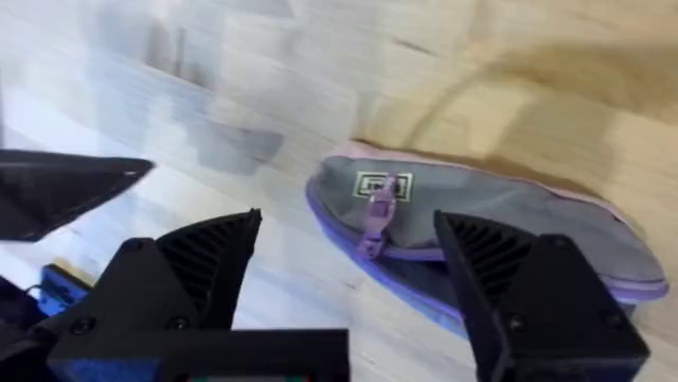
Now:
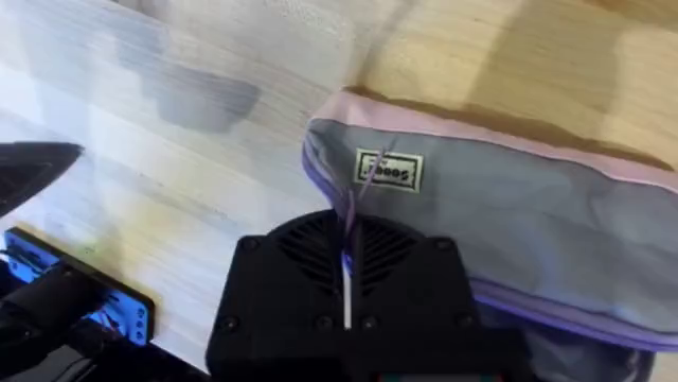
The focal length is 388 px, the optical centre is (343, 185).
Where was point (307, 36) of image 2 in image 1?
[322, 102]
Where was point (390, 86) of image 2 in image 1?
[387, 137]
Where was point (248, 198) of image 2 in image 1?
[265, 235]
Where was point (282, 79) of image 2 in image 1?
[301, 134]
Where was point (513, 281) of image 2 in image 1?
hidden
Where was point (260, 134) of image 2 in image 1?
[279, 178]
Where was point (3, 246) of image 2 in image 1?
[38, 281]
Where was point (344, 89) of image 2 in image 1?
[350, 139]
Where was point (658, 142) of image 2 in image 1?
[595, 185]
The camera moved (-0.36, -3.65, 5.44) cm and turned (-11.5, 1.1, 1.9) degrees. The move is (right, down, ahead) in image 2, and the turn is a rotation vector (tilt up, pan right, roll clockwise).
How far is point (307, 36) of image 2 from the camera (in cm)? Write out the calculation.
In image 1: (322, 102)
Lens distortion: small
Corrected for the turn = (322, 102) rotated by (11.5, -1.1, -1.9) degrees = (309, 16)
Disparity in y = 16 - 36 = -20 px
Pixels from centre = 16 - 185 = -169 px
Depth = (focal length * move down - pixels from centre * move ahead) / disparity = (388 * (-3.65) - (-169) * 5.44) / (-20) = (-1416.2 - (-919.36)) / (-20) = -496.84 / (-20) = 24.8 cm
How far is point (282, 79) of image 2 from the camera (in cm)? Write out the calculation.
In image 1: (301, 134)
Lens distortion: small
Corrected for the turn = (301, 134) rotated by (11.5, -1.1, -1.9) degrees = (288, 53)
Disparity in y = 53 - 79 = -26 px
Pixels from centre = 53 - 185 = -132 px
Depth = (focal length * move down - pixels from centre * move ahead) / disparity = (388 * (-3.65) - (-132) * 5.44) / (-26) = (-1416.2 - (-718.08)) / (-26) = -698.12 / (-26) = 26.9 cm
